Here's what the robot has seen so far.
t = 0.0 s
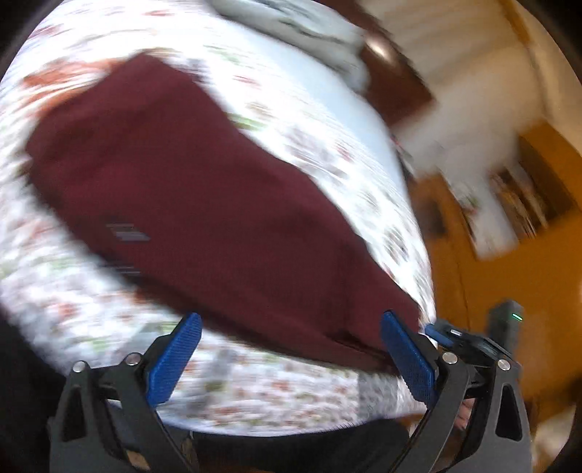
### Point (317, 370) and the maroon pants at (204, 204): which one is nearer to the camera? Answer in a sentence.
Weighing point (317, 370) against the maroon pants at (204, 204) for camera distance, the nearer is the maroon pants at (204, 204).

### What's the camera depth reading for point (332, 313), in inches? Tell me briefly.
The range from the camera to point (332, 313) is 9.3 inches.

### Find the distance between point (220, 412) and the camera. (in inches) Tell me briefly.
From the lens, point (220, 412) is about 5.5 inches away.

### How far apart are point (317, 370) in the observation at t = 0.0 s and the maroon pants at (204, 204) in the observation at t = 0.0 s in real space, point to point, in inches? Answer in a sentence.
From point (317, 370) in the observation at t = 0.0 s to the maroon pants at (204, 204) in the observation at t = 0.0 s it is 8.0 inches.

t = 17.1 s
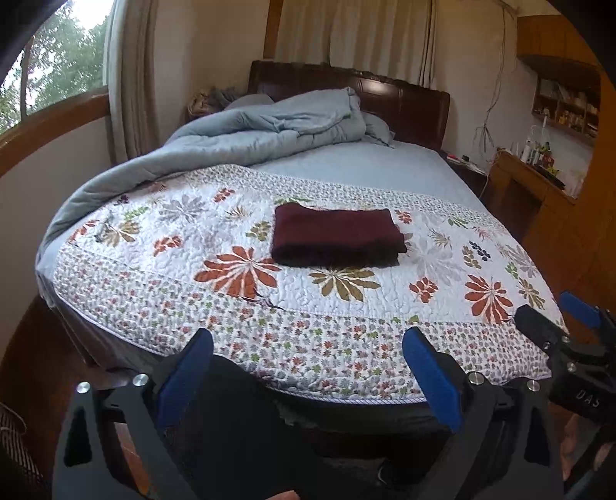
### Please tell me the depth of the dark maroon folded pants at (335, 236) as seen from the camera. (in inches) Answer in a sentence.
The dark maroon folded pants at (335, 236) are at a depth of 19.6 inches.

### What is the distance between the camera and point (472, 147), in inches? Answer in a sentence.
The estimated depth of point (472, 147) from the camera is 70.4 inches.

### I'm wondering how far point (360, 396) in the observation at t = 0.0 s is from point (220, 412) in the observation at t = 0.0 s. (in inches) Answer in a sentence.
The distance from point (220, 412) in the observation at t = 0.0 s to point (360, 396) in the observation at t = 0.0 s is 8.2 inches.

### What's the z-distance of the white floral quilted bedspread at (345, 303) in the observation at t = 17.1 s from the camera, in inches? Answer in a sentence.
The white floral quilted bedspread at (345, 303) in the observation at t = 17.1 s lies at roughly 16.5 inches from the camera.

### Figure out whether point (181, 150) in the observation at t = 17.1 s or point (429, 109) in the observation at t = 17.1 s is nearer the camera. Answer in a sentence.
Comparing how far point (429, 109) in the observation at t = 17.1 s and point (181, 150) in the observation at t = 17.1 s are from the camera, the nearer is point (181, 150) in the observation at t = 17.1 s.

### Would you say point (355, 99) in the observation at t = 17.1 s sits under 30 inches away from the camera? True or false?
false

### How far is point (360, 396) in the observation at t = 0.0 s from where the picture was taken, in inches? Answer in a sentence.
The distance from the camera to point (360, 396) in the observation at t = 0.0 s is 10.0 inches.

